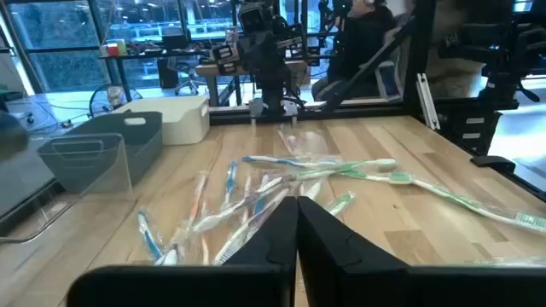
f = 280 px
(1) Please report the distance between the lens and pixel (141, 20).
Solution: ~393.8 cm
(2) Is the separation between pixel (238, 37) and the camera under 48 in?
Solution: yes
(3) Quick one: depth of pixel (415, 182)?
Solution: ~42.4 cm
